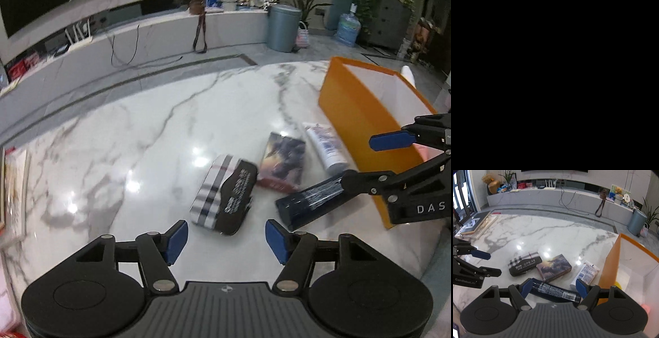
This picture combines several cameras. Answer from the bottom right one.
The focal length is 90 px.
depth from camera for the plaid tin at (524, 257)
Answer in mm. Leave out the unit.
Answer:
292
Length of the straight line joining the dark bottle at (554, 292) and the orange box at (608, 268)? Answer in mm. Leave out the unit.
Answer:
156
i need the depth for the polished table at (543, 234)
Answer in mm. Leave out the unit.
Answer:
396
